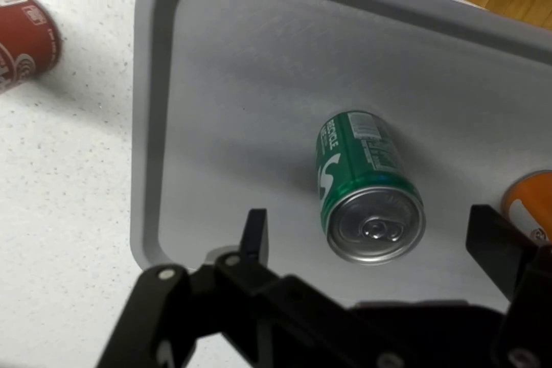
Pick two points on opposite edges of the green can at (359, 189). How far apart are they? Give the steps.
Physical size ≈ 4.8 cm
Edge pixels: (321, 207), (401, 170)
Apparent size = √((401 − 321)² + (207 − 170)²) = 88 px
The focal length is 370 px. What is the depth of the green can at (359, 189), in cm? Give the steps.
Distance from the camera = focal length × physical size ÷ apparent size = 370 × 4.8 ÷ 88 = 20.2 cm
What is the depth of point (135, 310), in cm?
9.1
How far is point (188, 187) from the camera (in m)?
0.32
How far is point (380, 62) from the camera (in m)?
0.26
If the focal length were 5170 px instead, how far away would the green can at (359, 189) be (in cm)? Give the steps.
Distance from the camera = focal length × physical size ÷ apparent size = 5170 × 4.8 ÷ 88 = 282.0 cm
